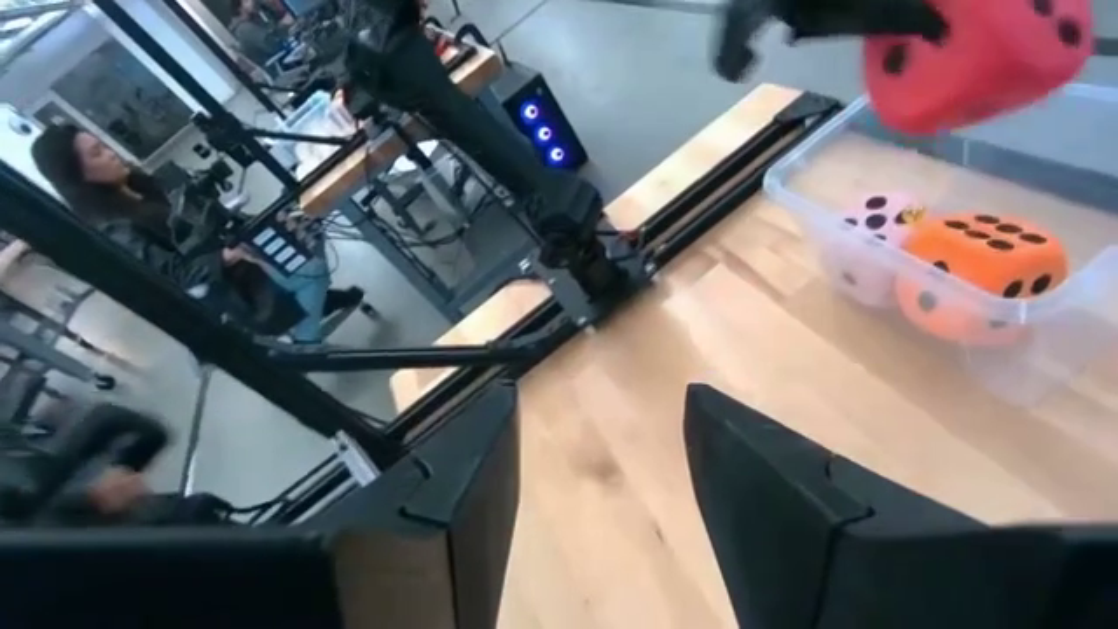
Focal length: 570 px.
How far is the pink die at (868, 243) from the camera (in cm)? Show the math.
Physical span ≈ 9.7 cm
Endpoints: (850, 295), (887, 193)
Span in pixels = √((887 - 850)² + (295 - 193)²) = 109 px
Depth = focal length × physical span / span in pixels = 570 × 9.7 / 109 = 50.7 cm
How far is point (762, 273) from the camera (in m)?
0.635
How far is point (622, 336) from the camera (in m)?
0.685
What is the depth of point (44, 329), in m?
4.099
